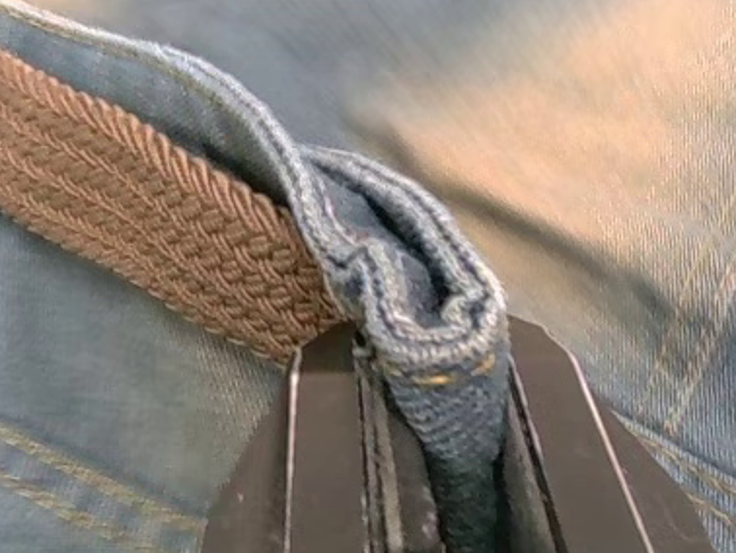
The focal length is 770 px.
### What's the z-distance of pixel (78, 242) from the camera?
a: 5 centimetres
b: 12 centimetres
b

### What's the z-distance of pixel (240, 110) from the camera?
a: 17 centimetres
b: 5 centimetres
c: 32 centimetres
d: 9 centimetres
d

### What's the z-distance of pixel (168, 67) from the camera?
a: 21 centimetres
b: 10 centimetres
b

